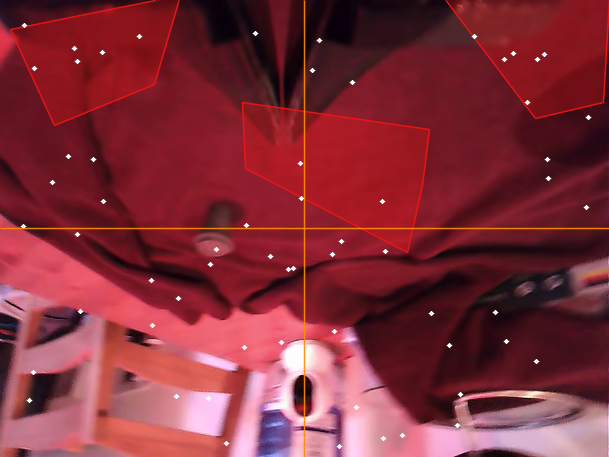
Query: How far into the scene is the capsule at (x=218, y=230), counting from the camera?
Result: approximately 0.396 meters
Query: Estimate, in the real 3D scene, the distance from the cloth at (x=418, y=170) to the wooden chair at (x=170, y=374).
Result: approximately 0.705 meters
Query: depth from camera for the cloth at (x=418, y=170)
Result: approximately 0.359 meters
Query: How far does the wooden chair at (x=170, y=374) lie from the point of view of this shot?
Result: approximately 0.859 meters
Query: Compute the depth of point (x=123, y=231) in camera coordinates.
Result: approximately 0.437 meters
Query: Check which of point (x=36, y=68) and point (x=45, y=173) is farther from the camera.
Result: point (x=45, y=173)
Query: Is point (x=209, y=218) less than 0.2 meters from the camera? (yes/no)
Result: no
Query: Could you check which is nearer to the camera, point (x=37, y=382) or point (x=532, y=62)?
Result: point (x=532, y=62)
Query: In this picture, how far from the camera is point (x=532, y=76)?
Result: approximately 0.281 meters
